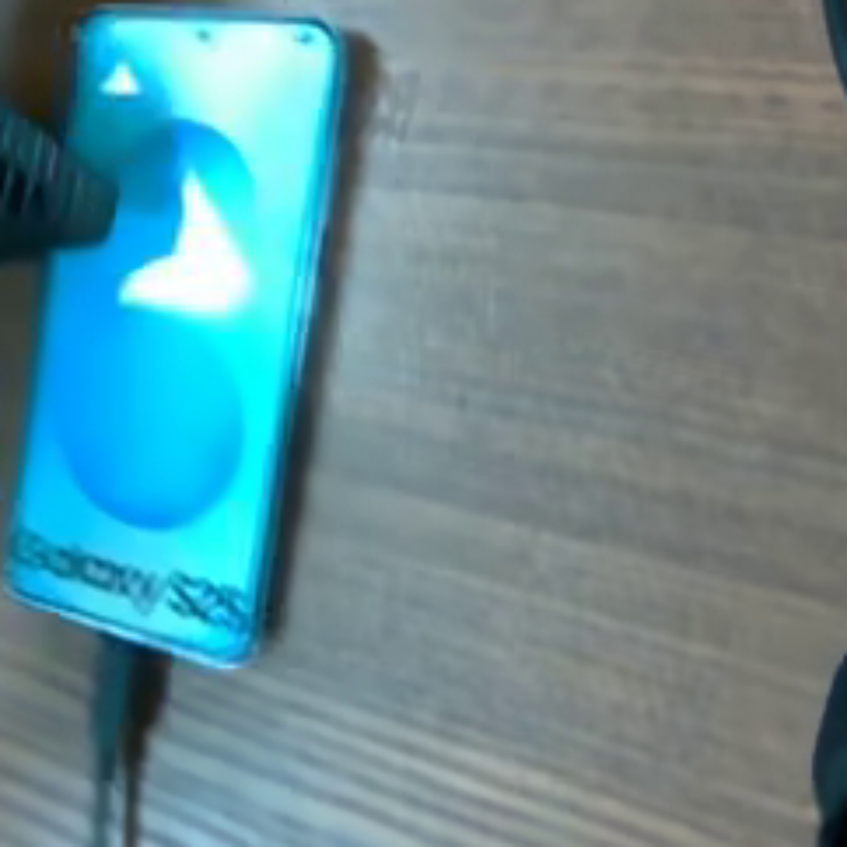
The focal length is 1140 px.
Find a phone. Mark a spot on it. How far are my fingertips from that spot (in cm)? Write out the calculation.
Where the fingertips would meet: at (269, 705), depth ≈ 9.5 cm
Phone: at (208, 85), depth ≈ 26.1 cm
Forward = object depth − fingertip depth = 26.1 − 9.5 = 16.6 cm
Right of the fingertips ≈ -1.4 cm
Down from the fingertips ≈ -8.1 cm
Distance = √(forward² + right² + down²) = √(16.6² + (-1.4)² + (-8.1)²) = 18.5 cm
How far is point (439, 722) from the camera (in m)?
0.233
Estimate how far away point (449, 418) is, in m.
0.238
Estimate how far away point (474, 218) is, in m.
0.240
